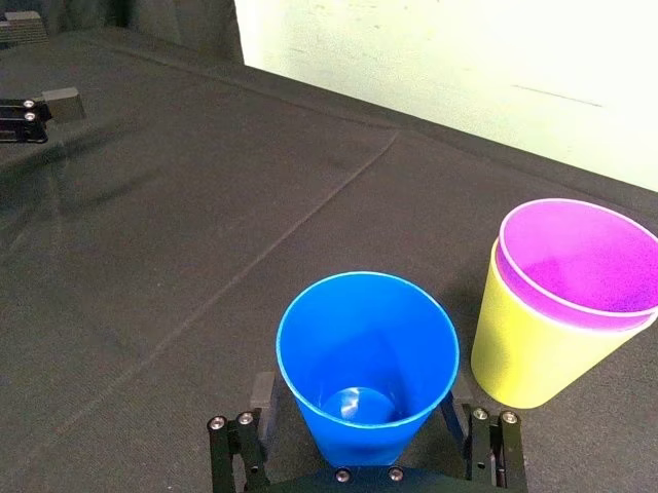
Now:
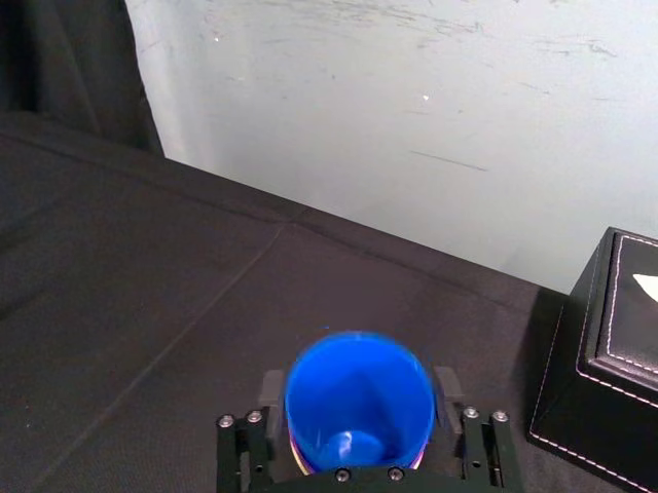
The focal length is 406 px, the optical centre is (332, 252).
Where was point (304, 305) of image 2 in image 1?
[431, 203]
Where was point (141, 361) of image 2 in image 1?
[265, 239]
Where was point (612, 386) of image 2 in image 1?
out of view
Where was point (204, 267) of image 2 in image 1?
[318, 163]
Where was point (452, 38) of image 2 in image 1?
out of view
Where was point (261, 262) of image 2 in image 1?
[379, 163]
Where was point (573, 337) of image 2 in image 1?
out of view
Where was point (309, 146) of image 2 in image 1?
[398, 81]
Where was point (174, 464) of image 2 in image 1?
hidden
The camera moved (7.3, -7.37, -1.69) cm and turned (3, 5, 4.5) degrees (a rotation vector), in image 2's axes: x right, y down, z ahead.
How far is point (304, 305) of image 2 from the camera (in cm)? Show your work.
Match in image 1: (431, 203)
Lens distortion: small
Without the rotation = (431, 203) rotated by (-3, -5, -4.5) degrees = (391, 219)
Disparity in x = 391 - 304 = 87 px
Pixels from centre = 391 - 332 = 59 px
Depth = (focal length * move right - pixels from centre * move ahead) / disparity = (406 * 7.3 - 59 * (-1.69)) / 87 = (2963.8 - (-99.71)) / 87 = 3063.51 / 87 = 35.2 cm
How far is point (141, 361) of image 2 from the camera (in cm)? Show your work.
Match in image 1: (265, 239)
Lens distortion: small
Without the rotation = (265, 239) rotated by (-3, -5, -4.5) degrees = (228, 267)
Disparity in y = 267 - 361 = -94 px
Pixels from centre = 267 - 252 = 15 px
Depth = (focal length * move down - pixels from centre * move ahead) / disparity = (406 * (-7.37) - 15 * (-1.69)) / (-94) = (-2992.22 - (-25.35)) / (-94) = -2966.87 / (-94) = 31.6 cm
